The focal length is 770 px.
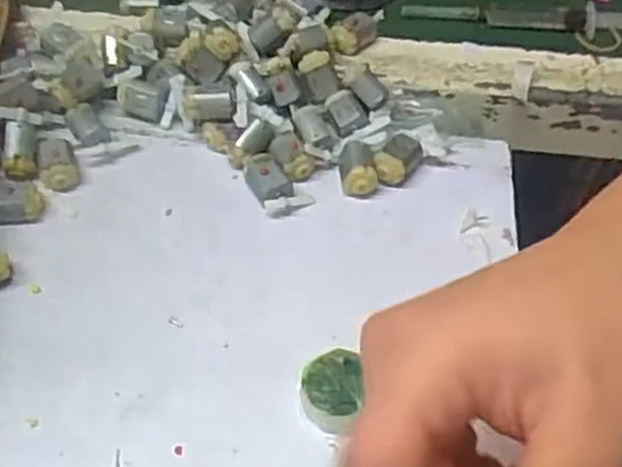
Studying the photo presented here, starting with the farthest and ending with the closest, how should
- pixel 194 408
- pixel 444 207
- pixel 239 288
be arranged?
pixel 444 207 → pixel 239 288 → pixel 194 408

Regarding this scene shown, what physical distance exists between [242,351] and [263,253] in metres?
0.059

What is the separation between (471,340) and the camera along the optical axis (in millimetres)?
195

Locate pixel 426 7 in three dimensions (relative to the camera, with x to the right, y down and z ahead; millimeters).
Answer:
(77, -151, 519)

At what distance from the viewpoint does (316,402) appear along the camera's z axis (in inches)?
12.96

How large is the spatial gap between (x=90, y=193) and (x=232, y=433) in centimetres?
15.8

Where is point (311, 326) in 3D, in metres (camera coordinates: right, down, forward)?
(0.000, 0.045, 0.371)

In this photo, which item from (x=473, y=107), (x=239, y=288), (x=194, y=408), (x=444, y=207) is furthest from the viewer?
(x=473, y=107)

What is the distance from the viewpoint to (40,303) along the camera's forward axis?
14.54 inches

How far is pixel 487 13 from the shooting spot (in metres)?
0.518

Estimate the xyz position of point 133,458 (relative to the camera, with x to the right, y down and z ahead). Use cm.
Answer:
(-7.5, 9.5, 32.4)

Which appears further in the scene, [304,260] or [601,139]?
[601,139]

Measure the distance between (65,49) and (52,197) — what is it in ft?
0.325

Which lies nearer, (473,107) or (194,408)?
(194,408)

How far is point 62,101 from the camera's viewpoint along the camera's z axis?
430mm

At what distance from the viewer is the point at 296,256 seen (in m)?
0.397

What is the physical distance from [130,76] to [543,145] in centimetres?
25.8

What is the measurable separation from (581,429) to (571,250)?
0.181 ft

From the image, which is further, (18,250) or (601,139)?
(601,139)

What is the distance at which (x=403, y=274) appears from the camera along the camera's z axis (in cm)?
39.3

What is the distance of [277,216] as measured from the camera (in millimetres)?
411

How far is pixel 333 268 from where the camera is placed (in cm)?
39.5

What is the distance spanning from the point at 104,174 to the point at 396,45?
7.78 inches
